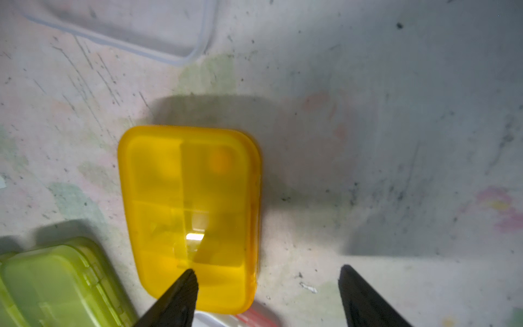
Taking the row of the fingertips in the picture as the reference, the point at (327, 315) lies below it.
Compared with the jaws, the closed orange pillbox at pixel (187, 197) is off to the left.
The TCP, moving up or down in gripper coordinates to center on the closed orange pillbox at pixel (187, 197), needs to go 35 millimeters up.
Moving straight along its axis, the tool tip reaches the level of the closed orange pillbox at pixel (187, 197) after 13 millimeters.
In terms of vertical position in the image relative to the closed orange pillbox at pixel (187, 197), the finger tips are further down.
